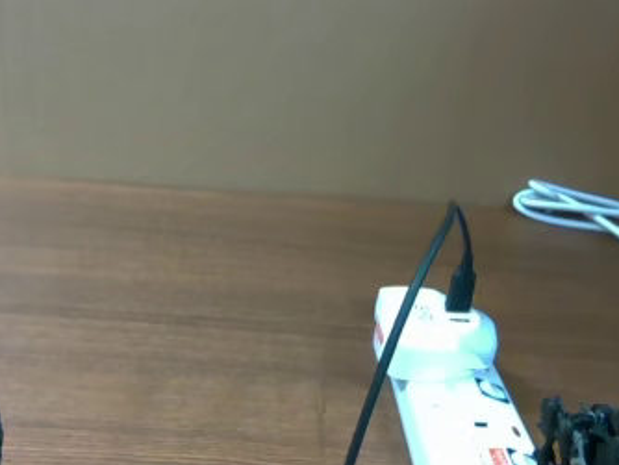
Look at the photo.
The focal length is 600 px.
- How far left/right must the TCP travel to sit in line with the small black plug @ x=458, y=288?
A. right by 9.8cm
B. left by 9.8cm
- A
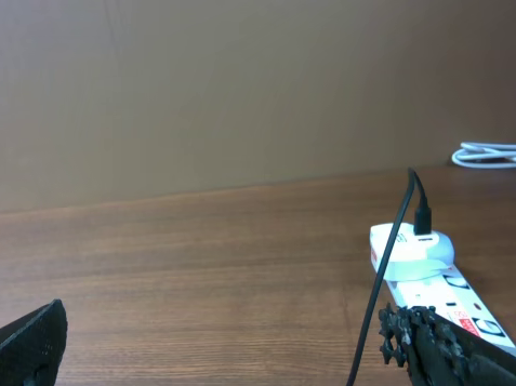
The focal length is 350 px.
- How far left/right must the TCP travel to sit in line with the socket @ x=434, y=270?
A. left by 18.0cm
B. right by 18.0cm
- B
